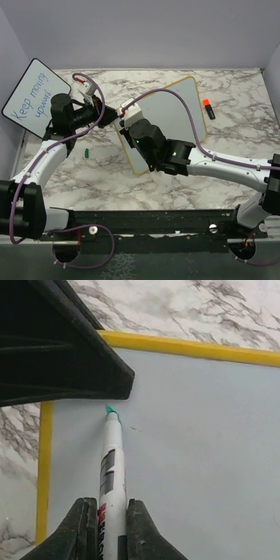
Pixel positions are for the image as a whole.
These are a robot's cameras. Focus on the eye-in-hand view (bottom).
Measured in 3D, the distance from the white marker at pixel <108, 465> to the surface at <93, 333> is 5.3 centimetres.
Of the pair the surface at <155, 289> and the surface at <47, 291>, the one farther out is the surface at <155, 289>.
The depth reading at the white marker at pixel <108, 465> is 15.9 centimetres.
